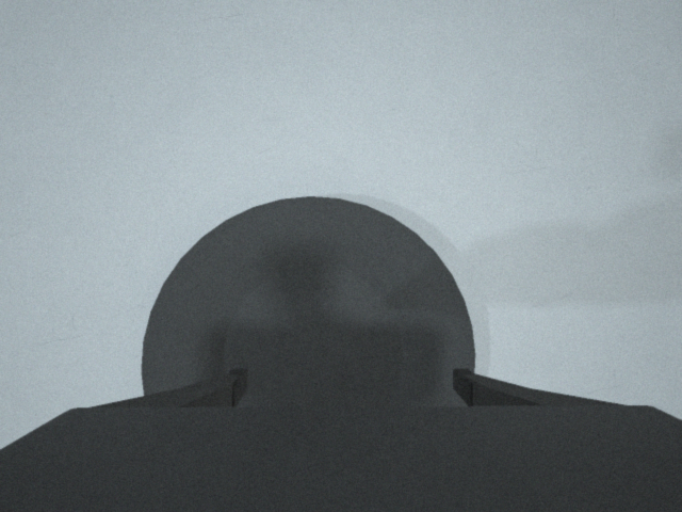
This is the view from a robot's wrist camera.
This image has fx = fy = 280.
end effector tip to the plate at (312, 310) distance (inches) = 3.4
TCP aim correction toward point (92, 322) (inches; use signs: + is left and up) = [+7.6, +0.5]
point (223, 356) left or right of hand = left
